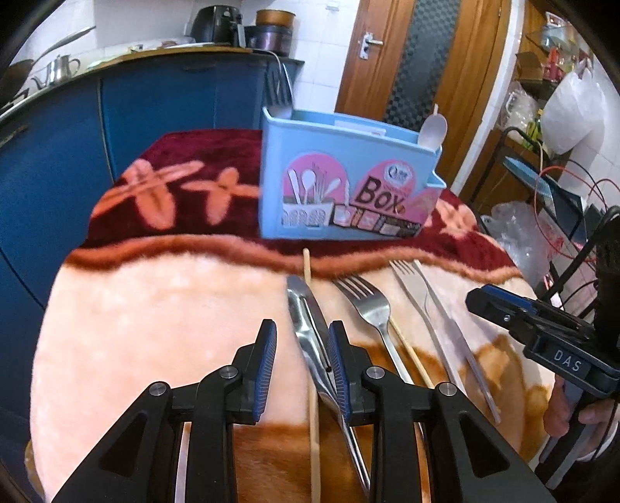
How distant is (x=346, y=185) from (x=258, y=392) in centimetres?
16.1

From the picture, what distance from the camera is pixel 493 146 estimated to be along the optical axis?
0.842 meters

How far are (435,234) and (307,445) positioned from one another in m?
0.271

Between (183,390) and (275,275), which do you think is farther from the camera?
(275,275)

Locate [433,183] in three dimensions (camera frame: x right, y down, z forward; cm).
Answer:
(14.2, -9.0, 22.5)

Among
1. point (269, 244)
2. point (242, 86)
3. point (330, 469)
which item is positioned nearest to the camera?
point (330, 469)

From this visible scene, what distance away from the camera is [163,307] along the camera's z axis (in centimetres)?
14.5

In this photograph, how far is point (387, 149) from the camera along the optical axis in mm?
164

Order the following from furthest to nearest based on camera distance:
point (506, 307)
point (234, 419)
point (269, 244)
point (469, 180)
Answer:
1. point (469, 180)
2. point (269, 244)
3. point (506, 307)
4. point (234, 419)

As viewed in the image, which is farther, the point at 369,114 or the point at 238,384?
the point at 369,114

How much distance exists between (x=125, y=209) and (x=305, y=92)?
145.6 centimetres

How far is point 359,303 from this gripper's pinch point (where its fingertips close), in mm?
50

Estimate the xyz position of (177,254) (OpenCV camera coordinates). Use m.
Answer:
(-0.104, -0.008, 0.177)

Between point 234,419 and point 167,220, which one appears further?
point 167,220

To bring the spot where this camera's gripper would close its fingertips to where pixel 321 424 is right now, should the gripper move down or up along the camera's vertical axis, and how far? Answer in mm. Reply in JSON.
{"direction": "down", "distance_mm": 57}

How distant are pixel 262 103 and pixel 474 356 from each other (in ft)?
4.212

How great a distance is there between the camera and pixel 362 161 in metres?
0.170

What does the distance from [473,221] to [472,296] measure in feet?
0.910

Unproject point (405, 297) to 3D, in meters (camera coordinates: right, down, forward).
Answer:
(0.086, 0.028, 0.189)

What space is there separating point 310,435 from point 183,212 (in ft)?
0.740

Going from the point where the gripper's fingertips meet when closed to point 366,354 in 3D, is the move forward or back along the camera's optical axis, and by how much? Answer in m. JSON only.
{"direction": "back", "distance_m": 0.040}

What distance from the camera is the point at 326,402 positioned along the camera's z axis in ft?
0.404

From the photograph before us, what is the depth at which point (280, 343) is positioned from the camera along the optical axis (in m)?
0.147

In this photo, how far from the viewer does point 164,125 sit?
549 millimetres

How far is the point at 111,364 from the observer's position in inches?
4.27

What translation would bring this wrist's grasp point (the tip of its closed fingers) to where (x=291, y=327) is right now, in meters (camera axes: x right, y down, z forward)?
(-0.009, 0.007, 0.025)

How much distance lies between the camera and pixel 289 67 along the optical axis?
3.375 feet
